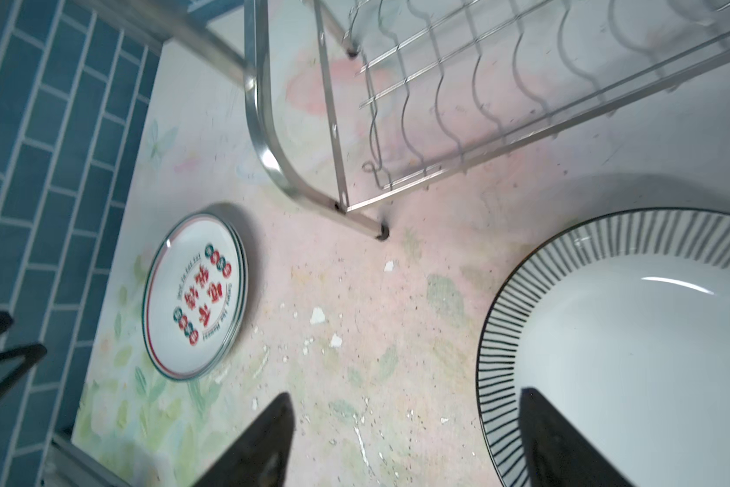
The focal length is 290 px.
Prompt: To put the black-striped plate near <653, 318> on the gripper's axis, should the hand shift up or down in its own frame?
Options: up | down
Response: down

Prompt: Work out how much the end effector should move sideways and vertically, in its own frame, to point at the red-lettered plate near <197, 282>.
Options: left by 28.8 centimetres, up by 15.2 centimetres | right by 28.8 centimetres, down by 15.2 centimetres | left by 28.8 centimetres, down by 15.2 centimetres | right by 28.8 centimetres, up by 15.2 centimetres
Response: left by 28.8 centimetres, down by 15.2 centimetres

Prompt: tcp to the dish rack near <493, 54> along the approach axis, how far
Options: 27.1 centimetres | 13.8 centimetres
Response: 27.1 centimetres

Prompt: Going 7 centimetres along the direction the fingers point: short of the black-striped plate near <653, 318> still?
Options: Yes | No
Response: Yes

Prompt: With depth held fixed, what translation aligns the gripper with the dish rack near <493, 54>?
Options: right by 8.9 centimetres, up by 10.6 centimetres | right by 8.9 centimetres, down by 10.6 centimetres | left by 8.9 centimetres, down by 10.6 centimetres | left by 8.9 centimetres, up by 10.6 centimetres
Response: right by 8.9 centimetres, up by 10.6 centimetres

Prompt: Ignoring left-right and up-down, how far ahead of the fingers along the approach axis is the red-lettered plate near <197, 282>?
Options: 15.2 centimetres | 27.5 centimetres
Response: 27.5 centimetres

